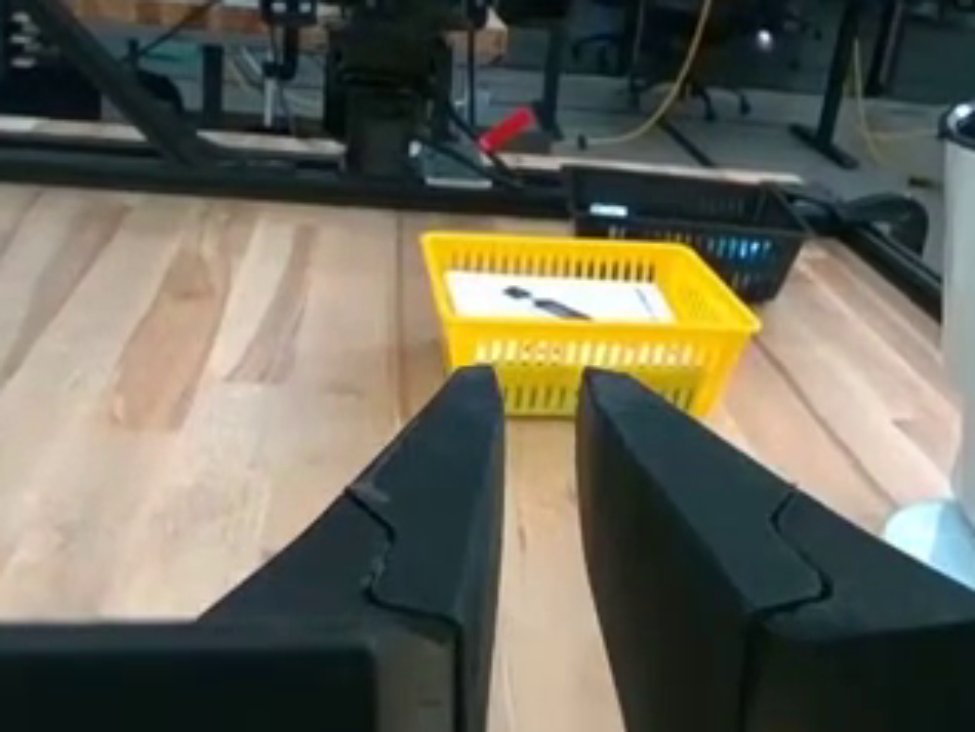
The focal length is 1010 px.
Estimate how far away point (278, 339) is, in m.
0.536
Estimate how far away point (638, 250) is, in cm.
56.1
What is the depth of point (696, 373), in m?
0.477
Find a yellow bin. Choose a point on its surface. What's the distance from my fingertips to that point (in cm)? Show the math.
Where the fingertips would meet: at (558, 419), depth ~ 10.9 cm
Yellow bin: at (539, 349), depth ~ 46.0 cm
Ahead = object depth - fingertip depth = 46.0 - 10.9 = 35.1 cm
Right of the fingertips ~ 2.6 cm
Down from the fingertips ~ 2.7 cm
Total distance = sqrt(ahead**2 + right**2 + down**2) = sqrt(35.1**2 + 2.6**2 + 2.7**2) = 35.3 cm
